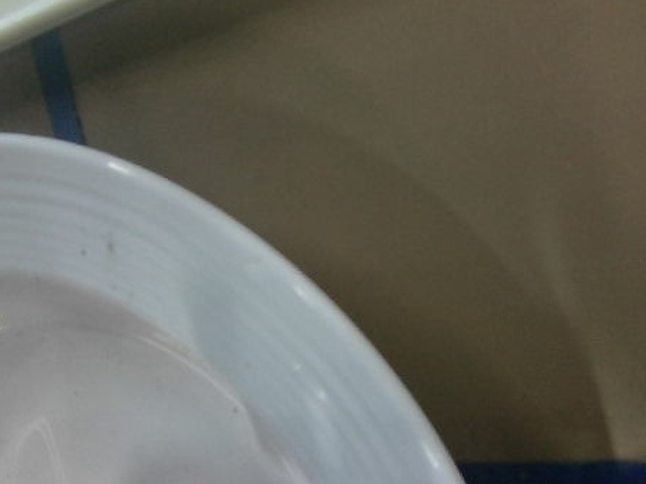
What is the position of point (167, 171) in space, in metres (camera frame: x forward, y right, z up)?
(0.160, -0.037, 0.017)

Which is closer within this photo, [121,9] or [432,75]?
[432,75]

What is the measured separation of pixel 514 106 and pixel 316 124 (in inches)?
1.61

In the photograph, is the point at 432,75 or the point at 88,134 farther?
the point at 88,134

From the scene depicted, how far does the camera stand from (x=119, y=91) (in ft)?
0.532

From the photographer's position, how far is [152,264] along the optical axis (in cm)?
12.9

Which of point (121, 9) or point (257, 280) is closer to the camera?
point (257, 280)

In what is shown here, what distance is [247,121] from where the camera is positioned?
0.487 ft

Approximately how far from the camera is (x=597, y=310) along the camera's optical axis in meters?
0.126

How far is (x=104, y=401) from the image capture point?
0.175 metres

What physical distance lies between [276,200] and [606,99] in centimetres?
7.0

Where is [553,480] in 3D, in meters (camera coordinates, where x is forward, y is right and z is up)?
(0.134, 0.047, -0.049)

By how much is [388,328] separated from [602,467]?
5.1cm

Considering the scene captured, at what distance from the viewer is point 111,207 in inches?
5.08

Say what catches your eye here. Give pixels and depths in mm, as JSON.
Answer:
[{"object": "white round plate", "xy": [300, 356], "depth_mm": 115}]

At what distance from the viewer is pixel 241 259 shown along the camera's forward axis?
0.386 ft

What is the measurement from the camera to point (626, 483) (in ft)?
0.424

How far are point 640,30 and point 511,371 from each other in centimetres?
6.8
